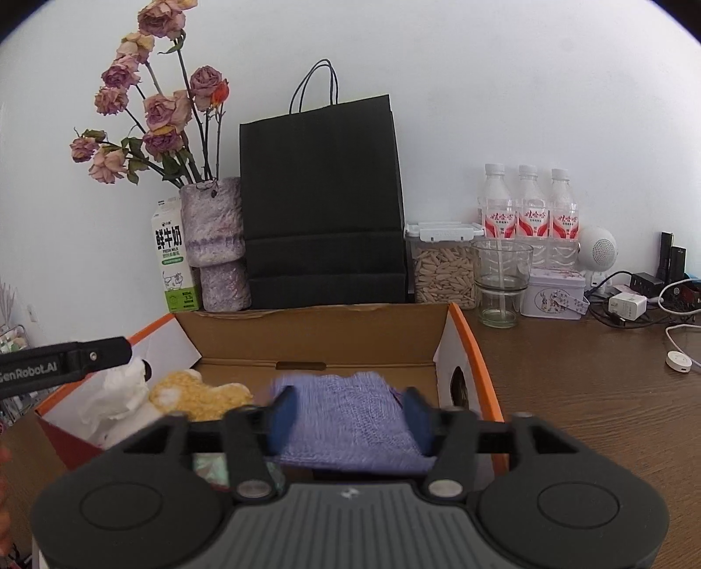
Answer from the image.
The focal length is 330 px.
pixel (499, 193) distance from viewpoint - 0.46 meters
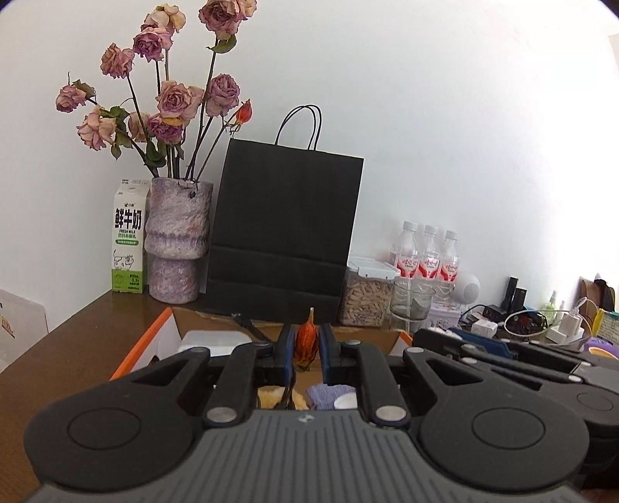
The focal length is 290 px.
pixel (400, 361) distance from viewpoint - 0.09 meters
